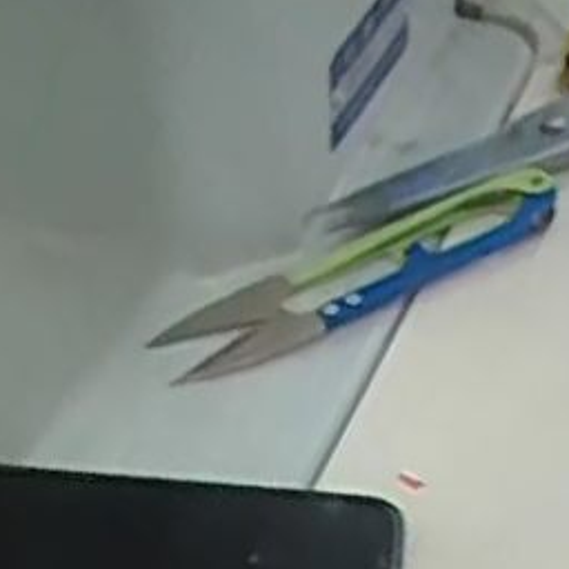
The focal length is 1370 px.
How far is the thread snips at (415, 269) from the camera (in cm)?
36.8
